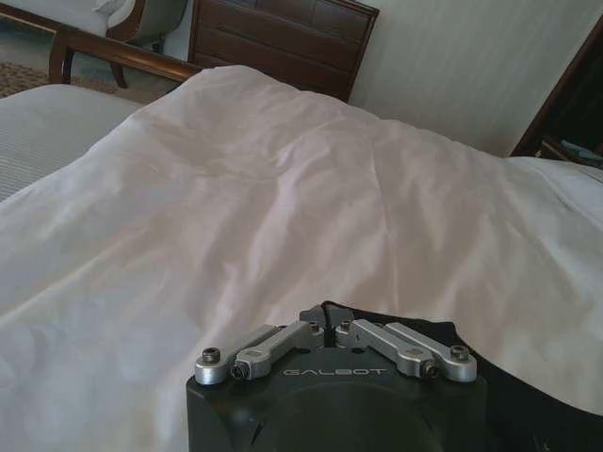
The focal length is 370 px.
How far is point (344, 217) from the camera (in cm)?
58.3
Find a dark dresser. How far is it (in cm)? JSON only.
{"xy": [306, 42], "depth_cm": 240.5}
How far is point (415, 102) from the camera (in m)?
3.02
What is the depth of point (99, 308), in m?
0.33
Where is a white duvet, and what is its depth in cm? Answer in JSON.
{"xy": [250, 200], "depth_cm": 55.9}
